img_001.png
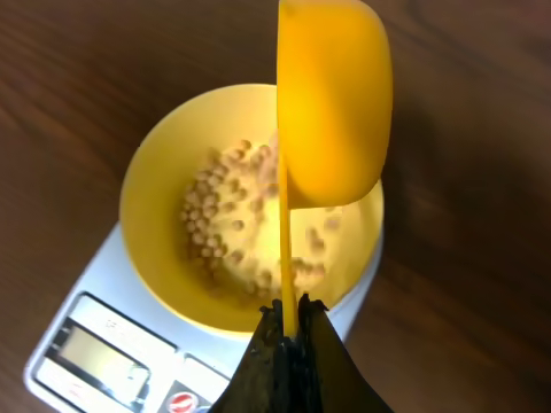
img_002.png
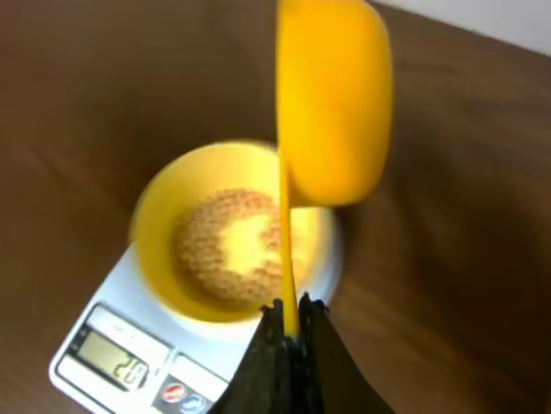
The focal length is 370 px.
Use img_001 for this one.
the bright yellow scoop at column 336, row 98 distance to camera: 0.094 m.
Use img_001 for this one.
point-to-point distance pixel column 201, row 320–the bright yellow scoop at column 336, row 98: 0.108 m.
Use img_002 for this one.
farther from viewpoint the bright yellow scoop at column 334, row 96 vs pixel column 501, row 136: Pixel column 501, row 136.
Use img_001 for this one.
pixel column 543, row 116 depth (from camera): 0.275 m.
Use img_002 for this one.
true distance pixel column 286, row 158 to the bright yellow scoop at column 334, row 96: 0.020 m.
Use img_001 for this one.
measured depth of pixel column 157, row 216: 0.190 m.
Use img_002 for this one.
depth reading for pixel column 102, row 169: 0.351 m.
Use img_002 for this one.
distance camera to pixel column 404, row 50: 0.398 m.
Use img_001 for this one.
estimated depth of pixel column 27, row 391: 0.224 m.
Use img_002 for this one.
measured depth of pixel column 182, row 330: 0.267 m.
